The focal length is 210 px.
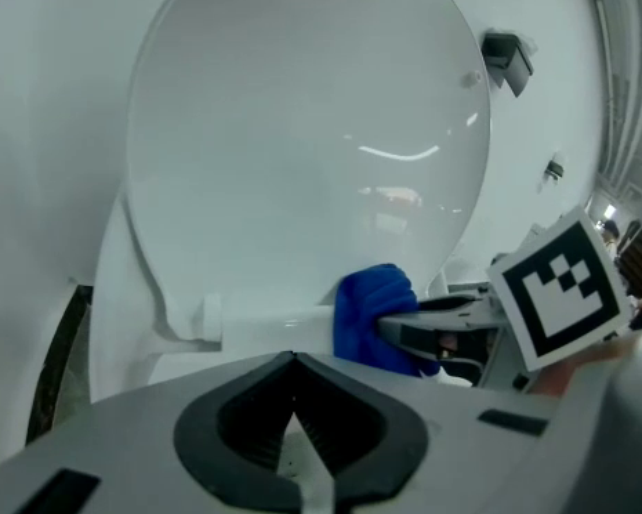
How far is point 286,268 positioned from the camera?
0.190 metres

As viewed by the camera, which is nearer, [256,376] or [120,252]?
[256,376]

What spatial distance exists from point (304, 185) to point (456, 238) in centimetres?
22.5

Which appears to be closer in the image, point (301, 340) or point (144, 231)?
point (144, 231)

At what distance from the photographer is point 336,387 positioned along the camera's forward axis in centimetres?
7.5

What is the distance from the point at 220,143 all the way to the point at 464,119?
26.6cm

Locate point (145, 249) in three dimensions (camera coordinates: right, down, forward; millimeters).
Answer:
(-120, -5, 114)

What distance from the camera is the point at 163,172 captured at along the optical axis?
0.102m

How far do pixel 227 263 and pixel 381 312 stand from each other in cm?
14.9

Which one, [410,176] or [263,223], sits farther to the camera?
[410,176]

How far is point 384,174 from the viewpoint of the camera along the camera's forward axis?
7.63 inches

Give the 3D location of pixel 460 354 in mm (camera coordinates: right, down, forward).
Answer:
(102, 70, 132)

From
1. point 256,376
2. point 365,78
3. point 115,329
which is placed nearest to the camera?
point 256,376

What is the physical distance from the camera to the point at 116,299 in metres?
0.102

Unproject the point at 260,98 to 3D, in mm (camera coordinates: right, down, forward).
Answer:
(-39, -110, 118)

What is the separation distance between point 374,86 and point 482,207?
1010 mm

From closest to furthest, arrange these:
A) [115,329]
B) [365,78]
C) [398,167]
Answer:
[115,329] → [365,78] → [398,167]

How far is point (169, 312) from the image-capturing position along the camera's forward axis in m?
0.139

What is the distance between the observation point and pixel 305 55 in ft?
0.385

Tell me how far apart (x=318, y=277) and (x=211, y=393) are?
155mm

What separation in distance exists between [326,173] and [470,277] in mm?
1508

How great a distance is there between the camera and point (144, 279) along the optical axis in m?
0.123

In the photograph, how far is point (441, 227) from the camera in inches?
9.88
